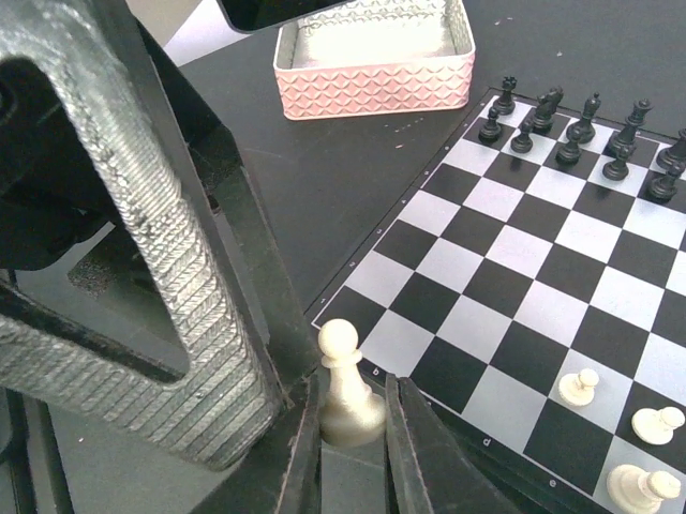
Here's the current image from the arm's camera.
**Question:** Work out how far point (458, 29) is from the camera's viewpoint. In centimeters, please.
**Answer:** About 39.5 centimeters.

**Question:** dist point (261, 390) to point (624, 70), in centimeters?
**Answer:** About 45.9 centimeters.

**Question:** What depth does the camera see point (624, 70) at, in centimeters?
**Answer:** About 37.9 centimeters.

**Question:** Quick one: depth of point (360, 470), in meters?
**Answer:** About 0.212 meters.

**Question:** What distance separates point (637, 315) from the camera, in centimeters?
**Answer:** About 22.6 centimeters.

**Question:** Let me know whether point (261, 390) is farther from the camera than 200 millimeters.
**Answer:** No.

